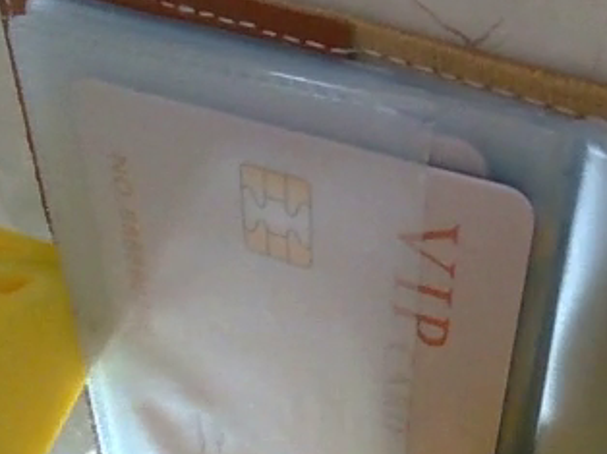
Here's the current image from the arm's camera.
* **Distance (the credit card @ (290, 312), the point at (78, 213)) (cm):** 3.5
